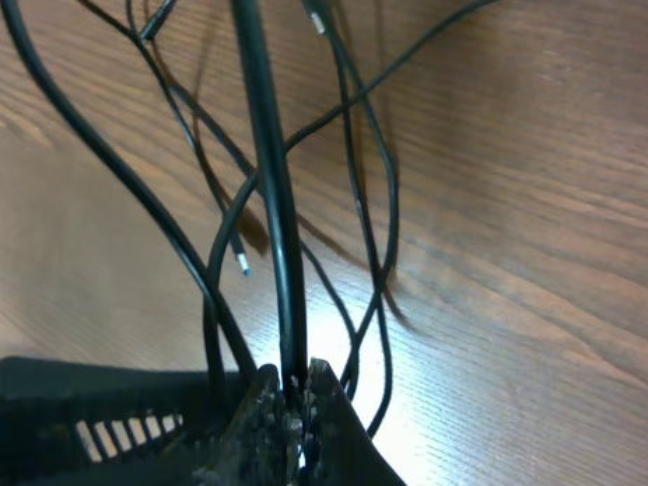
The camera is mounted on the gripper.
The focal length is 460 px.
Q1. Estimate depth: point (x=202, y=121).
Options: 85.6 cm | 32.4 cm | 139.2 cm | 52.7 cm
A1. 32.4 cm

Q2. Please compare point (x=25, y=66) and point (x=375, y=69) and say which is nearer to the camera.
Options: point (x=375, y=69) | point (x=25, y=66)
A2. point (x=375, y=69)

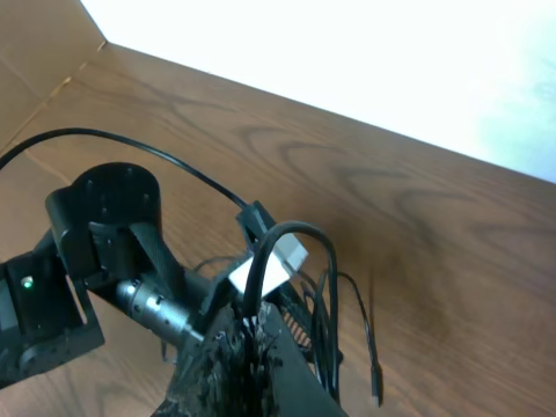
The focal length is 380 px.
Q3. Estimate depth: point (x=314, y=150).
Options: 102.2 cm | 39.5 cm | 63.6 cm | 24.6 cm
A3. 63.6 cm

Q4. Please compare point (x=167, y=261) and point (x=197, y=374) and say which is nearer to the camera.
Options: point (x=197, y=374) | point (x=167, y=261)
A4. point (x=197, y=374)

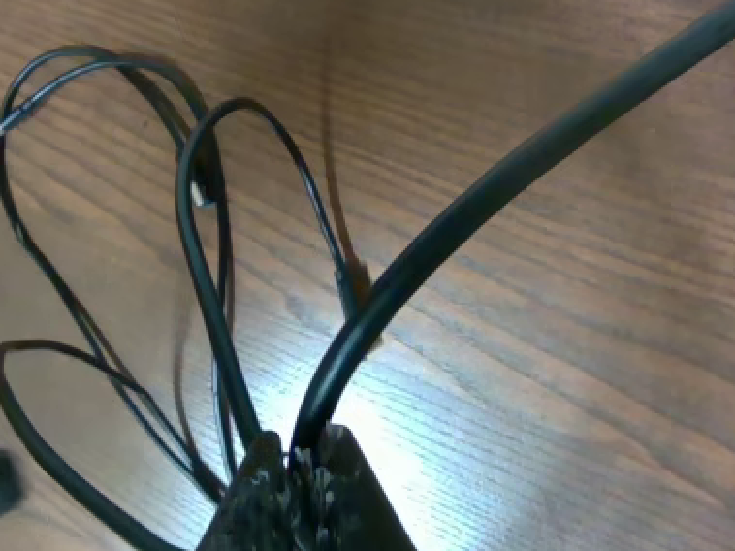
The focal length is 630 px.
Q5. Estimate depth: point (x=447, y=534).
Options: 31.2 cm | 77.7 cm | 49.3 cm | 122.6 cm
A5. 31.2 cm

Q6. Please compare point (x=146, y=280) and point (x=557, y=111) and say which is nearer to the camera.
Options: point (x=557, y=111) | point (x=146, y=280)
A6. point (x=557, y=111)

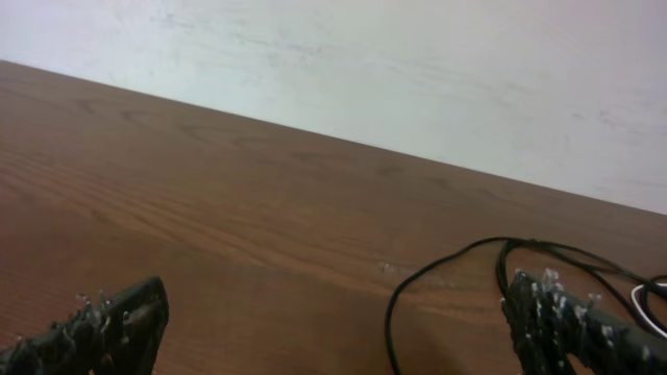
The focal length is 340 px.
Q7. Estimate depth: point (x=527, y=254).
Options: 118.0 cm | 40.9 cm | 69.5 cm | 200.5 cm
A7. 40.9 cm

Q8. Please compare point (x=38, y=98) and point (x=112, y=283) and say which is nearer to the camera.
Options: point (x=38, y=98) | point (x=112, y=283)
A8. point (x=112, y=283)

